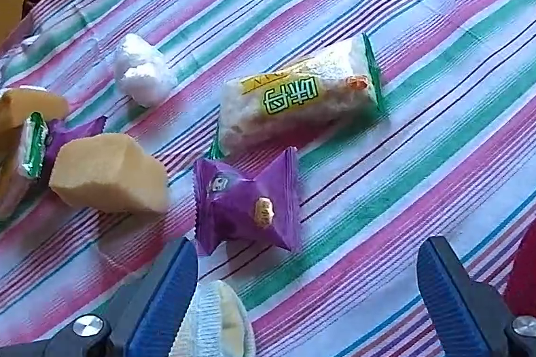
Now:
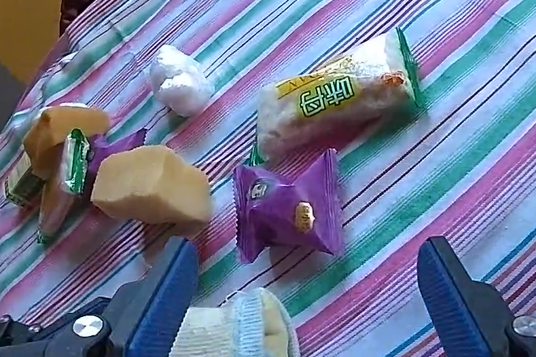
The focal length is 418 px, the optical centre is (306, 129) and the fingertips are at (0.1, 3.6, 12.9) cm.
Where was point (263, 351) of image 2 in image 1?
[221, 343]
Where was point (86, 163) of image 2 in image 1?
[44, 148]
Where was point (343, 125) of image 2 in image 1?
[306, 124]
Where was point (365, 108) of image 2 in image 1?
[327, 109]
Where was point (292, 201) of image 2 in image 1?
[252, 196]
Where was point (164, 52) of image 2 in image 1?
[129, 41]
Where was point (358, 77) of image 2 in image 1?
[323, 78]
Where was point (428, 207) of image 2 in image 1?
[385, 209]
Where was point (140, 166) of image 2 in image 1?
[100, 154]
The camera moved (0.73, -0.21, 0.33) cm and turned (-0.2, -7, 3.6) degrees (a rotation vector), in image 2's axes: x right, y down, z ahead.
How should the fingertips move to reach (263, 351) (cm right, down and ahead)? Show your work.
Match in image 1: (221, 343)
Lens distortion: too large to triangulate
Estimated depth ≈ 16.0 cm
Right of the camera ≈ -1.8 cm
Down from the camera ≈ 9.5 cm
Offset = (right, down, depth) - fingertips = (-1.8, 9.5, 16.0) - (0.1, 3.6, 12.9) = (-1.9, 5.9, 3.1) cm
If I closed now, would that point be between the fingertips? no
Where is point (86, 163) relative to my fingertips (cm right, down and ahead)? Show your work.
Match in image 1: (44, 148)
Lens distortion: too large to triangulate
Estimated depth ≈ 29.3 cm
Right of the camera ≈ -17.1 cm
Down from the camera ≈ 2.7 cm
Offset = (right, down, depth) - fingertips = (-17.1, 2.7, 29.3) - (0.1, 3.6, 12.9) = (-17.2, -0.9, 16.4) cm
If I closed now, would that point be between the fingertips? no
